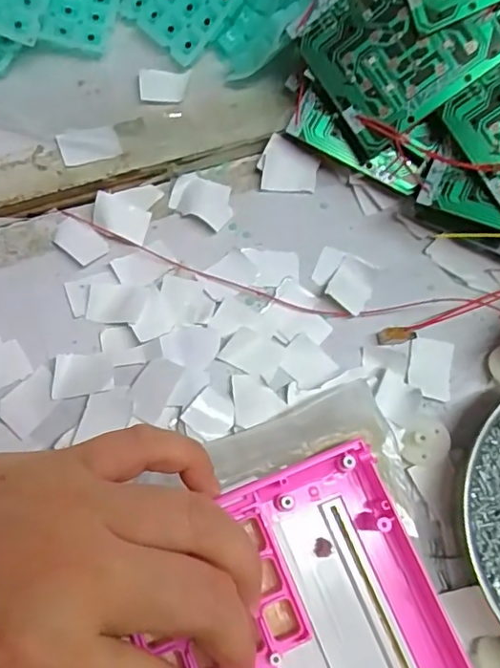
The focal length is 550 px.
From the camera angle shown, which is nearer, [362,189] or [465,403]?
[465,403]

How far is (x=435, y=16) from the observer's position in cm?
25.3

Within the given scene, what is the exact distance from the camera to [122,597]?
14.9 cm

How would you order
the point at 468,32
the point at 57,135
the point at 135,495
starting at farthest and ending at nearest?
the point at 57,135
the point at 468,32
the point at 135,495

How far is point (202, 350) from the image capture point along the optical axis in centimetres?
26.3

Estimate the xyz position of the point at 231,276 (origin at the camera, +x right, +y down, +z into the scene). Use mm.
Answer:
(-10, -29, 277)

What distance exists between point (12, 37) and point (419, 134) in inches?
8.38

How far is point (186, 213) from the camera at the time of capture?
0.940ft

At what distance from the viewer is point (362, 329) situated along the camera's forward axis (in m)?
0.275

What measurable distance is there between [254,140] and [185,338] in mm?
114

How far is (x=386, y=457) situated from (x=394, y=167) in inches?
5.80

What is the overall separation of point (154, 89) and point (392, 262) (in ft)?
0.514

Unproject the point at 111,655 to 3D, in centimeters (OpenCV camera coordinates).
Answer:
(-3.8, 8.7, 14.6)

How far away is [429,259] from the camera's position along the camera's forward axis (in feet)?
0.959

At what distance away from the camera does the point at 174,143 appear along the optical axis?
0.283 metres

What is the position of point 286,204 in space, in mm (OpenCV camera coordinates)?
(19, -69, 296)

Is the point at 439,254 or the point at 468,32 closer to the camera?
the point at 468,32

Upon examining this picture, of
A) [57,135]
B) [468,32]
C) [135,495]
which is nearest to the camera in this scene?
[135,495]

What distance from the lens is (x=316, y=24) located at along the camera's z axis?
0.267m

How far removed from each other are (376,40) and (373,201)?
0.246ft

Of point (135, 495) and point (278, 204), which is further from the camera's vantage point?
point (278, 204)

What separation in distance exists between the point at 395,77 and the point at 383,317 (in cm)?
11.2

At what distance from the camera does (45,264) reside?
0.274 meters
